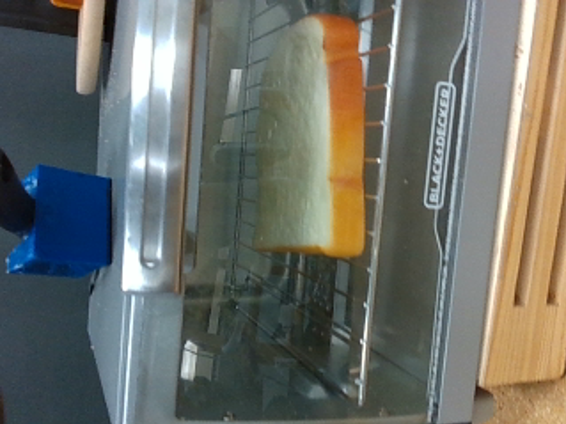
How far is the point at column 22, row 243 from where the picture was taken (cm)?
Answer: 28.4 cm
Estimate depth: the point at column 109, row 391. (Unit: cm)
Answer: 29.2 cm
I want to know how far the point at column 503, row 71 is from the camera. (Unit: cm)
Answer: 27.5 cm
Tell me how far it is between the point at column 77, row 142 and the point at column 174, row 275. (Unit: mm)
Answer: 412 mm
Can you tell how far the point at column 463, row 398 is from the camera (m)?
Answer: 0.288 m
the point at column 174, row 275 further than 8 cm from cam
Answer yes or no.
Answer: yes
